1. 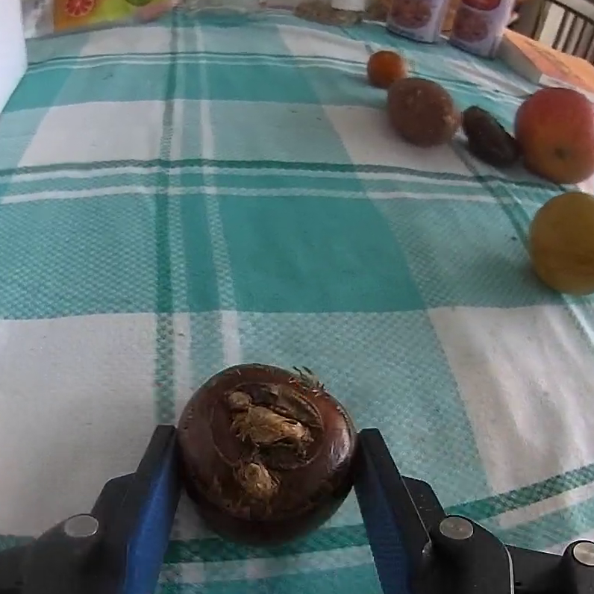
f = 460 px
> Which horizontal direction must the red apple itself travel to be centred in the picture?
left
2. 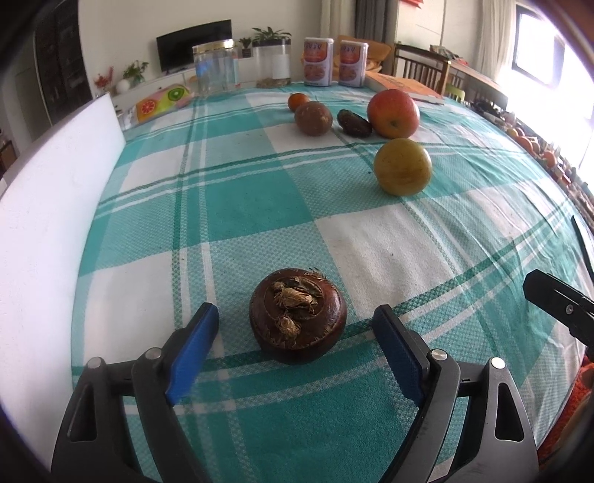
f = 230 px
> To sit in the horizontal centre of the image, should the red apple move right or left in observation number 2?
left
